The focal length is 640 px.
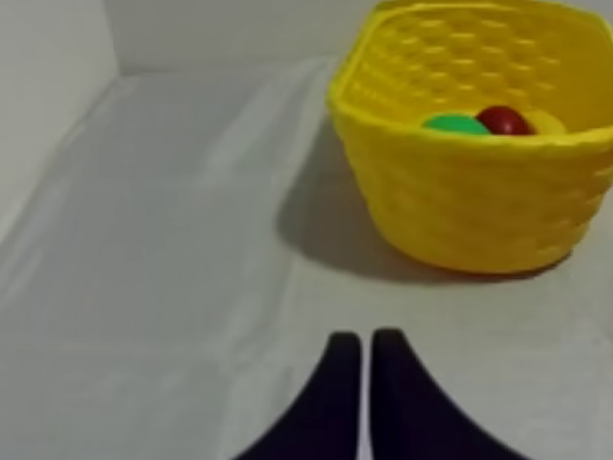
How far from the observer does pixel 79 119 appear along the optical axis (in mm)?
671

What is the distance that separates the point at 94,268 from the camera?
0.473 meters

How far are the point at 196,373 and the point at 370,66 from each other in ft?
0.837

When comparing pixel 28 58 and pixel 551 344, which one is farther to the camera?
pixel 28 58

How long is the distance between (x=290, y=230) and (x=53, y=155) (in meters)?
0.307

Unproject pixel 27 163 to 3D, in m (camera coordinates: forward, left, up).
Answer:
(0.575, 0.273, 0.062)

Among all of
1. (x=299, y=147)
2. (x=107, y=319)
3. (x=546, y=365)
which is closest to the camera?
(x=546, y=365)

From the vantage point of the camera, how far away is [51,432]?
35.4 cm

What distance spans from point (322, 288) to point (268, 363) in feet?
0.219

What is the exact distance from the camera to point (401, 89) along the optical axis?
1.670 feet

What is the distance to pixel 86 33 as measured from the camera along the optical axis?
675mm

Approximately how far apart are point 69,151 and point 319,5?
0.312m

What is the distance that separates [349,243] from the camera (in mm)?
440

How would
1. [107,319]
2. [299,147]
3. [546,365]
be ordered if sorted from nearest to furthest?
[546,365], [107,319], [299,147]

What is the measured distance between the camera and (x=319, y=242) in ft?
1.473

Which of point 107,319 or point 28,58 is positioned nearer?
point 107,319

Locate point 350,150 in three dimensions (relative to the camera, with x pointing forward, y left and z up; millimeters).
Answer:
(394, -28, 50)

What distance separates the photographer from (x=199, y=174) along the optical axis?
21.59 inches

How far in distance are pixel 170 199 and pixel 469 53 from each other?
281 millimetres

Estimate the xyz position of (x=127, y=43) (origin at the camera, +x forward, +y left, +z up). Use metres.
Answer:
(0.739, 0.223, 0.227)

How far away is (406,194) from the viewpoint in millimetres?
383

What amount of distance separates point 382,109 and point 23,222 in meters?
0.337

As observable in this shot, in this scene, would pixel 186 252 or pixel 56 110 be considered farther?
pixel 56 110
